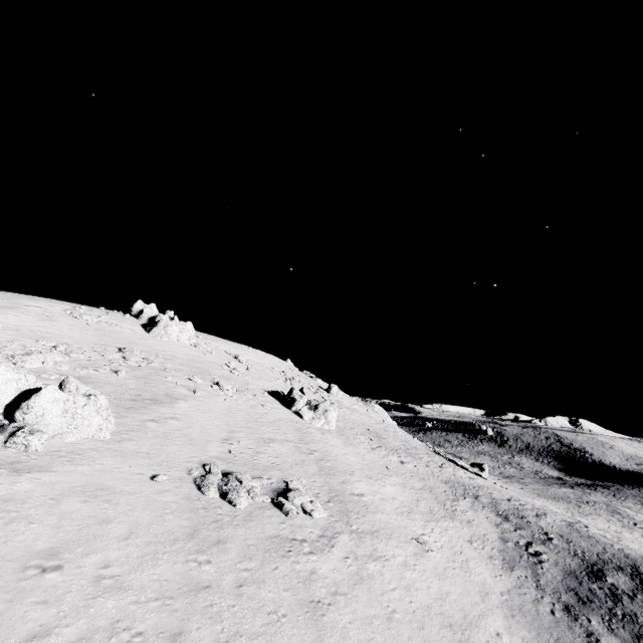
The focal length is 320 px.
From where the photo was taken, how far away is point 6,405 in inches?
595

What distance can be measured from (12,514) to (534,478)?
3636 inches

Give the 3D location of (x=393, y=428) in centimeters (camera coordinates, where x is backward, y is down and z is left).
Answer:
(-5528, 1840, -1235)

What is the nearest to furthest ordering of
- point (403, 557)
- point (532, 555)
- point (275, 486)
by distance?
point (403, 557) < point (275, 486) < point (532, 555)

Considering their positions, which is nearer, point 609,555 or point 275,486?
point 275,486

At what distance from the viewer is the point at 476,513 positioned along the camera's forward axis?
24.6 m

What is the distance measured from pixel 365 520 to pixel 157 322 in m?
34.7

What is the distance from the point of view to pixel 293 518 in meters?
15.9

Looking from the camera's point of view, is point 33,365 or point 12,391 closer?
point 12,391

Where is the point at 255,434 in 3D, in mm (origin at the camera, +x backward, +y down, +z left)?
(-24938, 8767, 5104)

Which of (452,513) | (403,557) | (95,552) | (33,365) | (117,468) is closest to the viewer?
(95,552)

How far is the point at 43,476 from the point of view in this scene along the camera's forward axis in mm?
12469

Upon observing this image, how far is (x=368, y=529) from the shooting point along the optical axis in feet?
57.5

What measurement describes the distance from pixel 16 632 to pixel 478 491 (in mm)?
32209

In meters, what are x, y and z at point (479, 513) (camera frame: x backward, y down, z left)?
(-24.69, 14.77, -12.15)

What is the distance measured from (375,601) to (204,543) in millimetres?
6902

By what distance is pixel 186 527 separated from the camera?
41.4 ft

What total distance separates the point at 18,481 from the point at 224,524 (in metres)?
7.73

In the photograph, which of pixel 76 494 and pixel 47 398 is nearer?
pixel 76 494

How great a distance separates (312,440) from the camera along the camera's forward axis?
94.9 feet

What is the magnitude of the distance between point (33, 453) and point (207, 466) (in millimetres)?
7467

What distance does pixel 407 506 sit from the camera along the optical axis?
22500 mm

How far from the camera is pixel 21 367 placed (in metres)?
21.0
